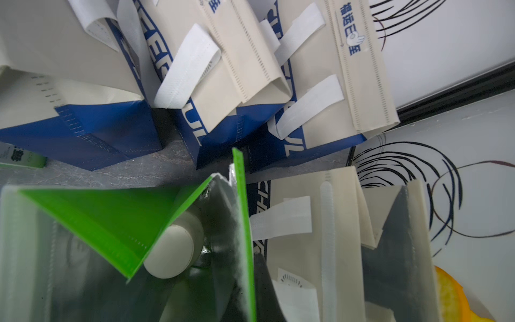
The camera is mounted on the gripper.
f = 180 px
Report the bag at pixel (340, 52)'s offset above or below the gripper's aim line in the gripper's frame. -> Up: 10 cm
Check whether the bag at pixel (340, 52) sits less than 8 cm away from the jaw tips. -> No
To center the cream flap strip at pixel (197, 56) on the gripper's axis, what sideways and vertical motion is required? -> Left: 5 cm, up: 9 cm
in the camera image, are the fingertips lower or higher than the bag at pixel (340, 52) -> Lower
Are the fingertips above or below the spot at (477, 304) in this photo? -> Above
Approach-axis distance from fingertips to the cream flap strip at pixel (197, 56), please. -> Around 10 cm
